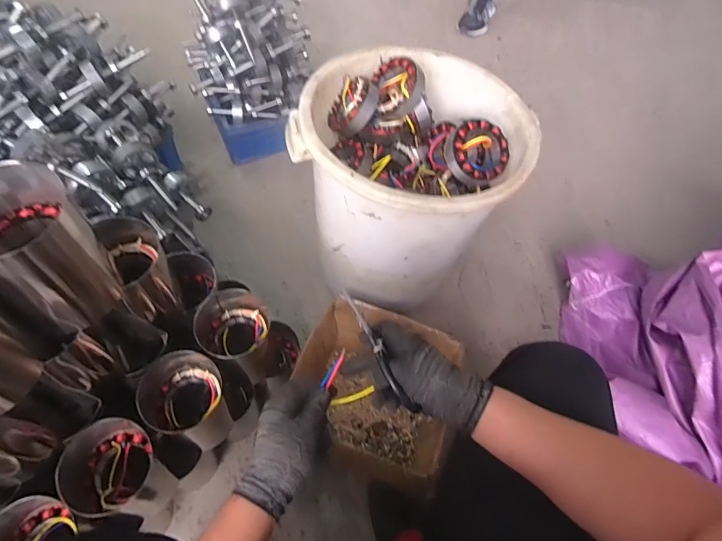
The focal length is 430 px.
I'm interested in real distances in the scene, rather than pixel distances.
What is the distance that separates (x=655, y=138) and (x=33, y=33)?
6.331 feet

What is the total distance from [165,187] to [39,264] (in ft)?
1.291

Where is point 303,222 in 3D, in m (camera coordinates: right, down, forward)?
(-0.163, -0.135, 1.215)

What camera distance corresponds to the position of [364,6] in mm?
1805

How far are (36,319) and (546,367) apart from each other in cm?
61.1

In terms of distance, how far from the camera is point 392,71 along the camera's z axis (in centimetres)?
84.7

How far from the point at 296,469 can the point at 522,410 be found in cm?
24.1

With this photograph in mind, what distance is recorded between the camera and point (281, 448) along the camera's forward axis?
17.50 inches

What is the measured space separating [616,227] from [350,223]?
92.5cm

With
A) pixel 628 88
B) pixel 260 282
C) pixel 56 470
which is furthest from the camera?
pixel 628 88

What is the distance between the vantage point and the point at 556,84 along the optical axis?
1612mm

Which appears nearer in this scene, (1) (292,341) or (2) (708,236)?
(1) (292,341)

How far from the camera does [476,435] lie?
18.84 inches

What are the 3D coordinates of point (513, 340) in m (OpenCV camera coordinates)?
(0.373, 0.173, 1.090)

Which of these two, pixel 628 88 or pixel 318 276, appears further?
pixel 628 88

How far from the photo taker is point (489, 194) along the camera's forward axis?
678 mm

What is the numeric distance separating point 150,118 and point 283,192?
1.274 ft

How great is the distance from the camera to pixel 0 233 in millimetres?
460

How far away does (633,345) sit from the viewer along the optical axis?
3.401ft

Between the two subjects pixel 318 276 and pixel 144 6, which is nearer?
pixel 318 276

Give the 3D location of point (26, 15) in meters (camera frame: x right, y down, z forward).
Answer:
(-0.689, -0.525, 0.857)

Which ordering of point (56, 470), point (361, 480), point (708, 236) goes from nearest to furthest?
point (56, 470) → point (361, 480) → point (708, 236)

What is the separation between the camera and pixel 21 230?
0.467 m
